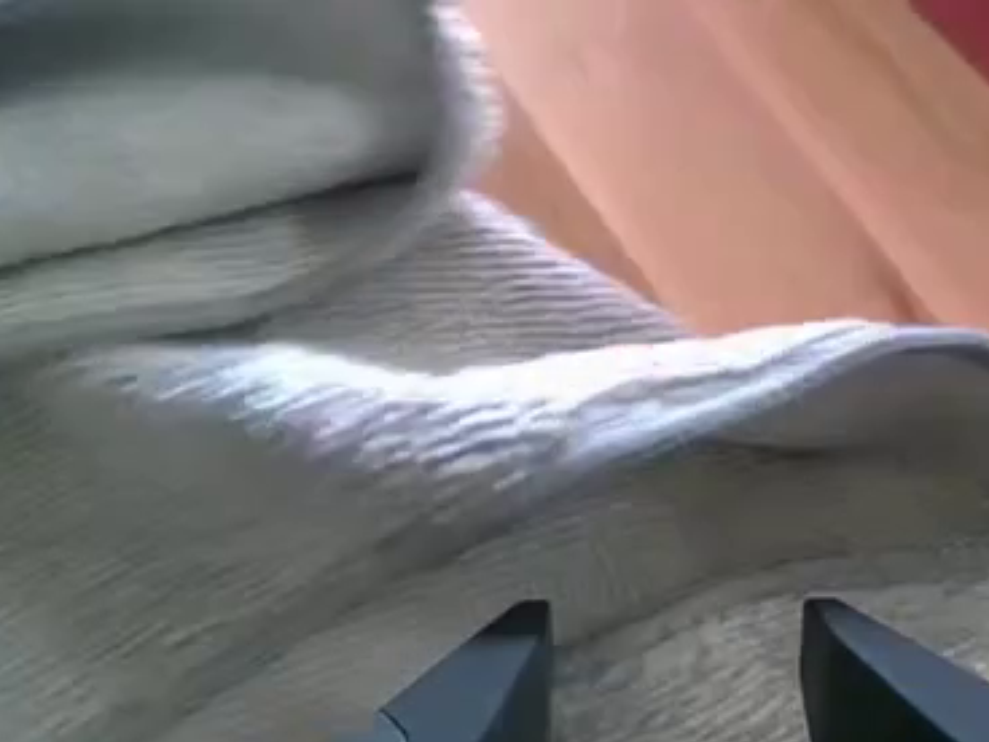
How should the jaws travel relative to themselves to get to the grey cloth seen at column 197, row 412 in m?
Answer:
Left by 0.066 m, up by 0.023 m and forward by 0.021 m.
